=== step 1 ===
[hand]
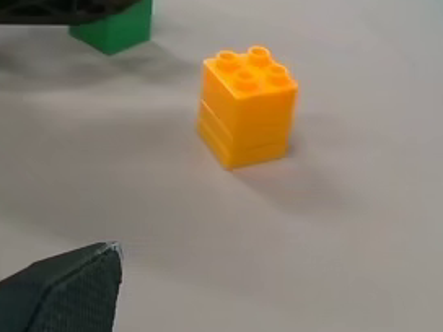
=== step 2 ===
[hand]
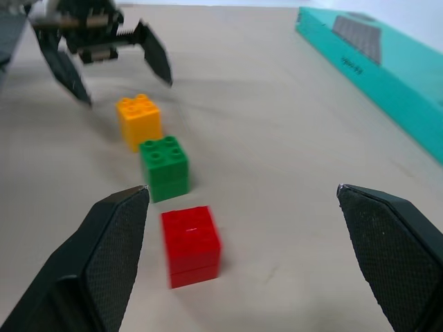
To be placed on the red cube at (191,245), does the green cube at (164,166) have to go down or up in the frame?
down

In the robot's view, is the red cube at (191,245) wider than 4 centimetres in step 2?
no

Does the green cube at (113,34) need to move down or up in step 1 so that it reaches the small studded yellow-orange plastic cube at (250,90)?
down

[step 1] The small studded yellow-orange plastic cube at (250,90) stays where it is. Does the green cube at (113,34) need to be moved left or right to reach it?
right

